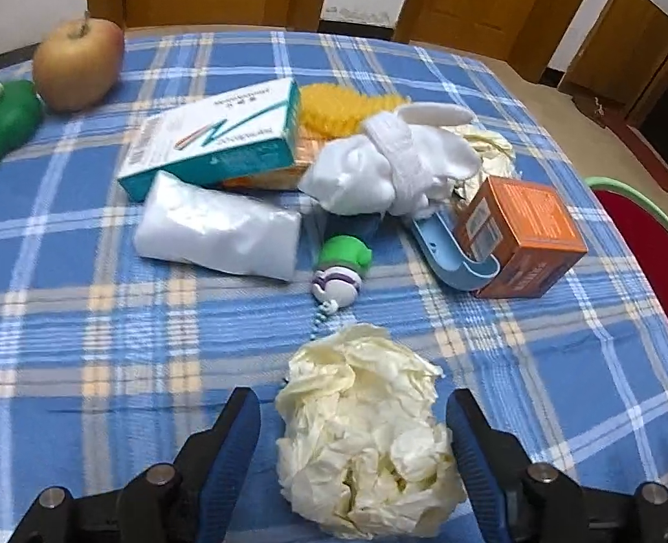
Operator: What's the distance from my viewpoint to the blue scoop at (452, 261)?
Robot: 179 mm
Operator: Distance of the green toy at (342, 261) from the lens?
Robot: 163 mm
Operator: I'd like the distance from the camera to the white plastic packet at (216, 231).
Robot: 154 mm
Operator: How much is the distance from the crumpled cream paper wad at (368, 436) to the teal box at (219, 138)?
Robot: 136 mm
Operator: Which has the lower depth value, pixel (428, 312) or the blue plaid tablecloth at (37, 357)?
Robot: the blue plaid tablecloth at (37, 357)
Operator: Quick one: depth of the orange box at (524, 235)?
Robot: 159 mm
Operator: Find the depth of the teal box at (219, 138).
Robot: 165 mm
